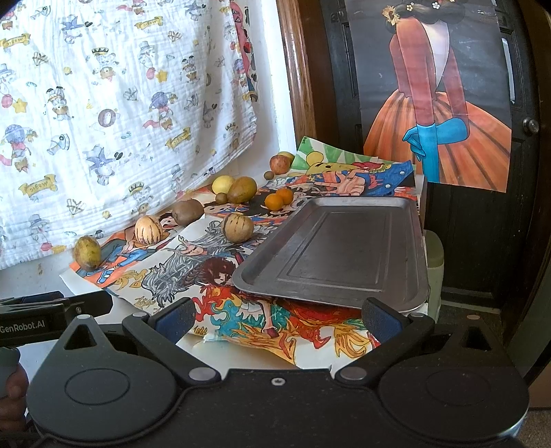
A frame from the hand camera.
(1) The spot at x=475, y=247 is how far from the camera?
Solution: About 83.0 centimeters from the camera.
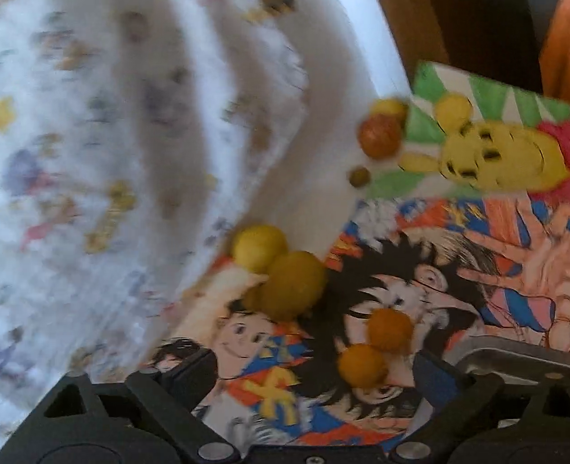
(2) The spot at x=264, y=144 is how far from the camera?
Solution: About 37.4 centimeters from the camera.
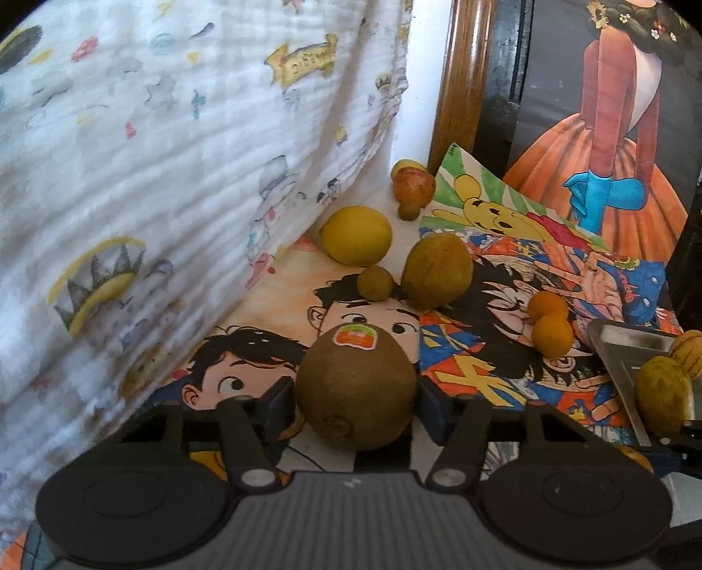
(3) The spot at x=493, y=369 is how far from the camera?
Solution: About 20.1 centimeters from the camera.
